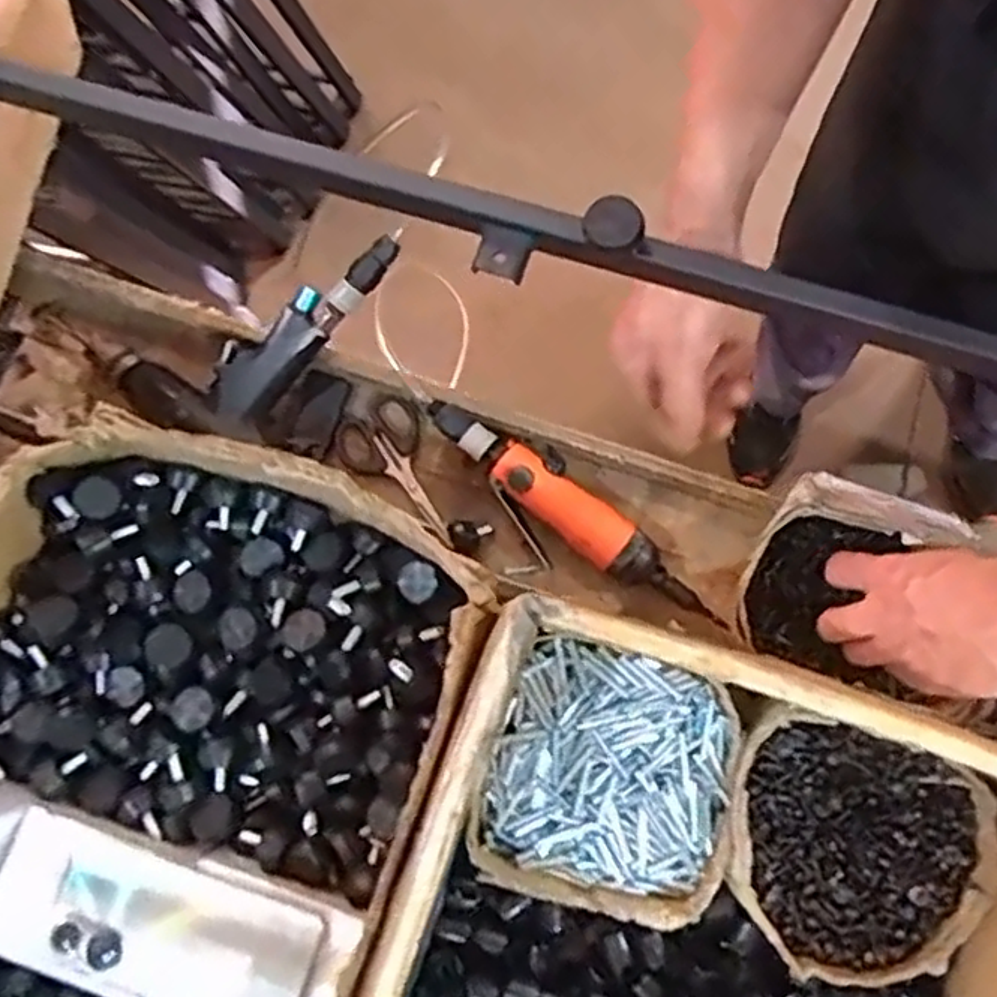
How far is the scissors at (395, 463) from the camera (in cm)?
71.3
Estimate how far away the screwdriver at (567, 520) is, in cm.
68.8
